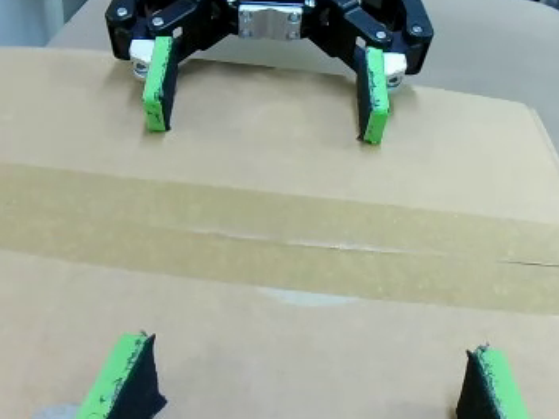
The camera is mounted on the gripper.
i need the depth for the spot at (134, 100)
[m] Leave out the unit. 0.257
i need the depth for the spot at (154, 394)
[m] Leave out the unit. 0.135
i need the depth for the spot at (543, 89)
[m] Leave out the unit. 0.522
i need the depth for the spot at (0, 207)
[m] Leave out the unit. 0.198
i need the depth for the spot at (102, 167)
[m] Leave out the unit. 0.220
